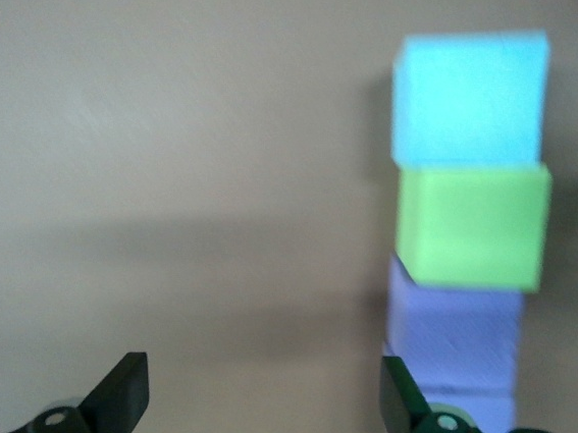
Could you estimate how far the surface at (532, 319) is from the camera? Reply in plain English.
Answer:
The surface at (532, 319) has a depth from the camera of 10.1 inches.
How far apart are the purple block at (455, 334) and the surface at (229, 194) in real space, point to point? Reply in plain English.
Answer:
The real-world distance between the purple block at (455, 334) and the surface at (229, 194) is approximately 6.4 inches.
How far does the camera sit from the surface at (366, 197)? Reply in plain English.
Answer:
The z-distance from the camera to the surface at (366, 197) is 10.2 inches.
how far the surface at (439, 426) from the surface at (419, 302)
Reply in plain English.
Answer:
distance from the surface at (439, 426) to the surface at (419, 302) is roughly 4.2 inches
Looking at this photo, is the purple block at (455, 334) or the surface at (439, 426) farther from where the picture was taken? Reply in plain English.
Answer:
Comparing how far the purple block at (455, 334) and the surface at (439, 426) are from the camera, the farther is the purple block at (455, 334).
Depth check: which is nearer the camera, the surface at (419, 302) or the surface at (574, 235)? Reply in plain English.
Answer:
Of the surface at (574, 235) and the surface at (419, 302), the one nearer the lens is the surface at (419, 302).
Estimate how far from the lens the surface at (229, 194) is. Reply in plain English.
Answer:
In camera coordinates, the surface at (229, 194) has a depth of 10.7 inches.
